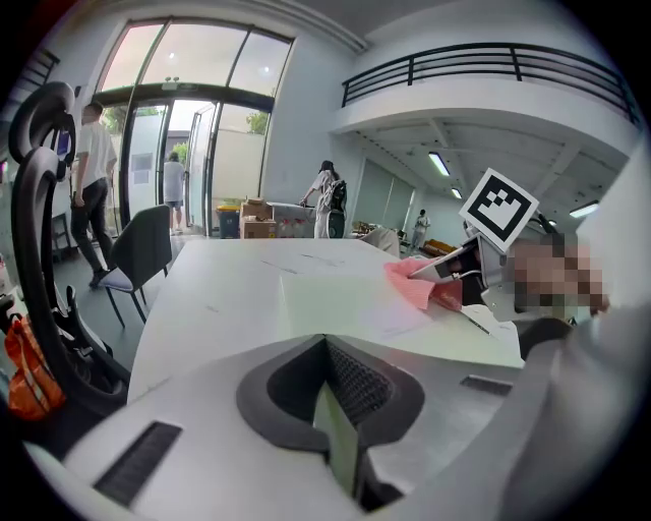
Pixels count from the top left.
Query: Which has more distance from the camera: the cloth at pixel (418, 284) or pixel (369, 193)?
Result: Pixel (369, 193).
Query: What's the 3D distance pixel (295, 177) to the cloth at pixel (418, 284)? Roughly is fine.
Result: 3.2 m.
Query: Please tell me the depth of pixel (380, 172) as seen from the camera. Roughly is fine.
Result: 4.1 m.
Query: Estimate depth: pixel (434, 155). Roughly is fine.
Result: 2.2 m.
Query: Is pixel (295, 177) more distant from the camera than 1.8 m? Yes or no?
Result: Yes.
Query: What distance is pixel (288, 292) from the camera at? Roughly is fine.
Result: 0.3 m.
